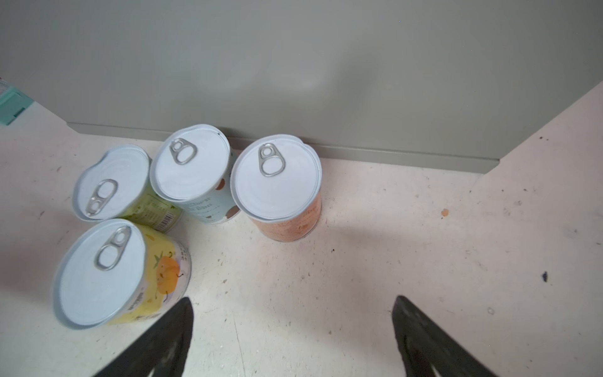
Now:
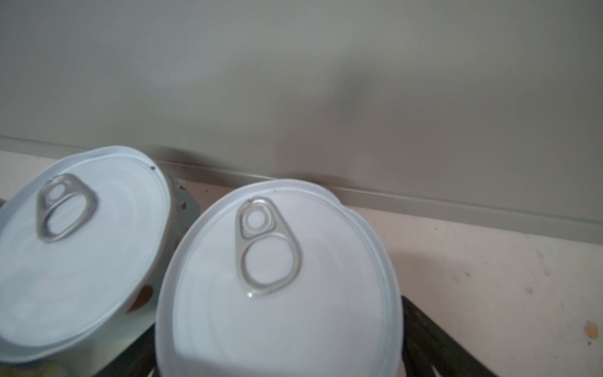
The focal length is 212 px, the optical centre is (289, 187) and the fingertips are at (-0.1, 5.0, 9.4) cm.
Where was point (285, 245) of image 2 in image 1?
[279, 160]
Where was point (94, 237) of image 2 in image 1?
[199, 162]
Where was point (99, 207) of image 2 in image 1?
[198, 151]
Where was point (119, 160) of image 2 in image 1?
[203, 131]
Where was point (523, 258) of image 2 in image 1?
[417, 180]
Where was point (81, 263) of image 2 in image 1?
[195, 171]
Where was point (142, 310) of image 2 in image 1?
[219, 191]
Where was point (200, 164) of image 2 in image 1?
[237, 136]
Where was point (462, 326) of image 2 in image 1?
[377, 213]
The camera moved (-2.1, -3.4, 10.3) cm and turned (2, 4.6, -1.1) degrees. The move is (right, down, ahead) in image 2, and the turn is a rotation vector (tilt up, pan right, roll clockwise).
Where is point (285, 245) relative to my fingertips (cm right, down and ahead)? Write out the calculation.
In image 1: (279, 160)
Lens distortion: small, but non-square pixels can throw off triangulation
Depth ≈ 7.4 cm
Right of the camera = (x - centre x) * depth / focal length = (285 - 289) * 7.4 / 212 = -0.1 cm
Down from the camera = (y - centre y) * depth / focal length = (245 - 187) * 7.4 / 212 = 2.0 cm
From the fingertips = (right, down, depth) - fingertips = (-0.1, 2.0, 7.4) - (-0.1, 5.0, 9.4) = (0.0, -3.0, -2.0) cm
Between the fingers? no
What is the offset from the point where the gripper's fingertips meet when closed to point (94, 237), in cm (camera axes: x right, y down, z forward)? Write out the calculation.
In image 1: (199, 162)
Lens distortion: small
With the camera's turn undone = (199, 162) rotated by (-2, -4.6, 1.1) degrees = (179, 167)
Disparity in x = 179 - 94 = 85 px
Pixels from centre = 179 - 289 = -110 px
Depth = (focal length * move right - pixels from centre * move ahead) / disparity = (212 * (-2.1) - (-110) * 10.3) / 85 = (-445.2 - (-1133)) / 85 = 687.8 / 85 = 8.1 cm
Right of the camera = (x - centre x) * depth / focal length = (94 - 289) * 8.1 / 212 = -7.5 cm
Down from the camera = (y - centre y) * depth / focal length = (237 - 187) * 8.1 / 212 = 1.9 cm
From the fingertips = (right, down, depth) - fingertips = (-7.5, 1.9, 8.1) - (-0.1, 5.0, 9.4) = (-7.4, -3.1, -1.3) cm
Between the fingers? no
